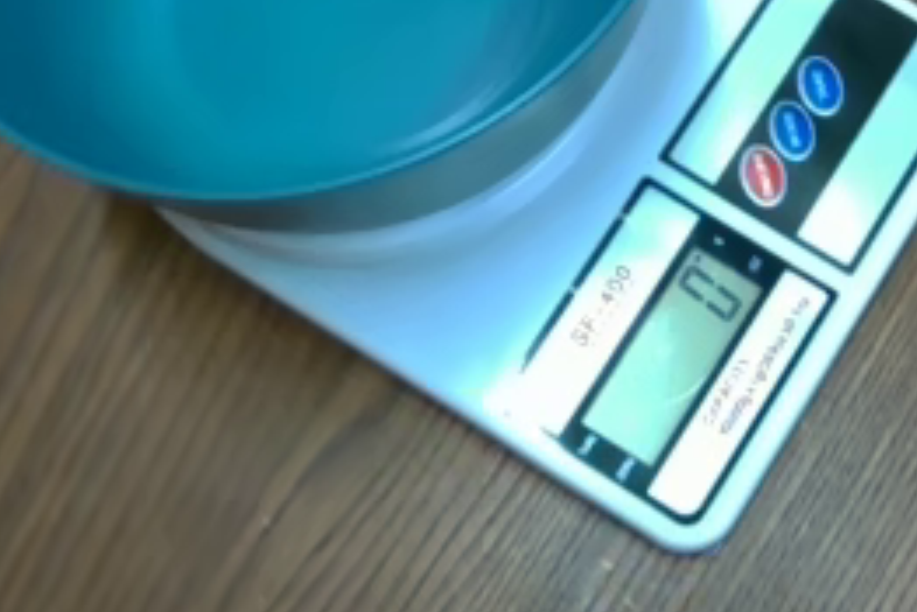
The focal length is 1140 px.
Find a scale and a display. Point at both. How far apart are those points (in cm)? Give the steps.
Scale: at (614, 309), depth ~ 27.7 cm
Display: at (701, 312), depth ~ 27.7 cm
Offset across the image ~ 2.1 cm
Depth offset = 27.7 - 27.7 = 0.0 cm
Straight-line distance = sqrt(offset across the image**2 + depth offset**2) = sqrt(2.1**2 + 0.0**2) = 2.1 cm
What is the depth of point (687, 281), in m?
0.278
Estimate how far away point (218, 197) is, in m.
0.202
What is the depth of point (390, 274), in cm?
28.1
